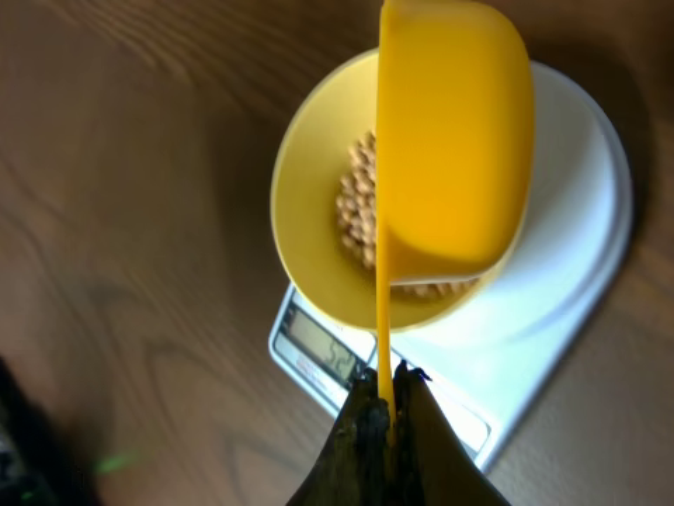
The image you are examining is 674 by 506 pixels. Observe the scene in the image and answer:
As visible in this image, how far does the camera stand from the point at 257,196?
0.34 metres

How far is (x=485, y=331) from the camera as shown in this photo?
0.679 ft

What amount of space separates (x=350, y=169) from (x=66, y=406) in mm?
410

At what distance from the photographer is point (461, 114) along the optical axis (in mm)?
93

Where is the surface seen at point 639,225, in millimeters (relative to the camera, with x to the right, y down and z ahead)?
(143, -13, 203)

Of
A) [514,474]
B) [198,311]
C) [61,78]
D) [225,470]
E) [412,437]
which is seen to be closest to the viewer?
[412,437]

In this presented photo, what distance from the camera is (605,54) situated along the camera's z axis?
216 millimetres

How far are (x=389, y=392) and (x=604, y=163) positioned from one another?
0.15 metres

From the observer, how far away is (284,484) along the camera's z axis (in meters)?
0.31

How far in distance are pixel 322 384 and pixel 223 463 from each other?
125 mm

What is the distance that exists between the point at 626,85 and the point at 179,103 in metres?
0.34

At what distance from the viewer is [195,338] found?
1.224ft

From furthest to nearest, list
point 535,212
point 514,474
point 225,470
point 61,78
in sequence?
1. point 61,78
2. point 225,470
3. point 514,474
4. point 535,212

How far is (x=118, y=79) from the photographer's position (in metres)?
0.47

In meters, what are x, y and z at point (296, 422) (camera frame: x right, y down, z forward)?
(-0.026, 0.114, 0.309)

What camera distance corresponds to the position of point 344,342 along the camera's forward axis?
0.882 feet

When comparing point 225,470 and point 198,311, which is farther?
point 198,311

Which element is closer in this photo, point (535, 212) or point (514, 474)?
point (535, 212)

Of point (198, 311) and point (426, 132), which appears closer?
point (426, 132)

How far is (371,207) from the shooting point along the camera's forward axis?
229 millimetres

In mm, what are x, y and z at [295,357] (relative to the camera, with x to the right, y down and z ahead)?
(-26, 66, 293)

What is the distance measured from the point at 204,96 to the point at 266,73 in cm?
7.0

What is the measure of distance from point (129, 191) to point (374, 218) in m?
0.30
